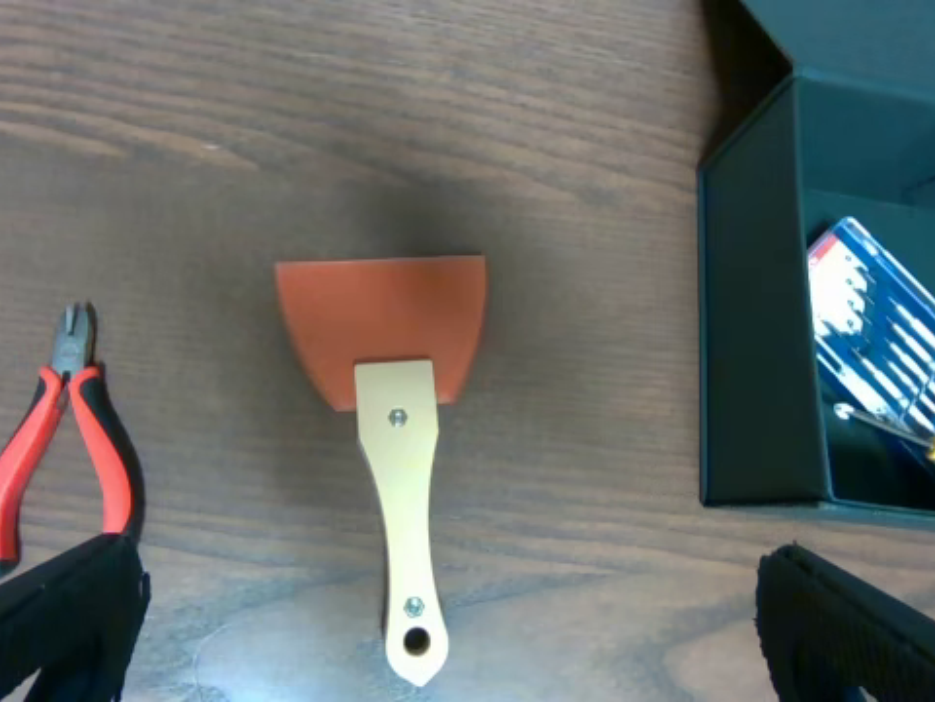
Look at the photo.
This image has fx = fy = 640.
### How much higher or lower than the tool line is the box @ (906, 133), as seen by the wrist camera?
3.5 centimeters up

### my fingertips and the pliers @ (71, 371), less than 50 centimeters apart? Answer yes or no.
yes

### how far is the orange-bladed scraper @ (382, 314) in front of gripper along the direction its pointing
19.1 centimeters

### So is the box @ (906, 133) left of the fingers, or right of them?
right

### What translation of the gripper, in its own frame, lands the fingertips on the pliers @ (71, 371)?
15.6 centimeters left, 4.8 centimeters down, 15.6 centimeters forward

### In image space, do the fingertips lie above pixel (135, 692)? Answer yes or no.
yes

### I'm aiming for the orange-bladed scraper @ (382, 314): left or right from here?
left

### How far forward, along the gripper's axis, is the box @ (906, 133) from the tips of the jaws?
23.9 centimeters

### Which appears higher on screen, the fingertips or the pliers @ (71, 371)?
the pliers @ (71, 371)

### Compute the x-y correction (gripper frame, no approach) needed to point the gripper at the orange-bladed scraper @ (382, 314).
3.2 centimeters left, 3.8 centimeters down

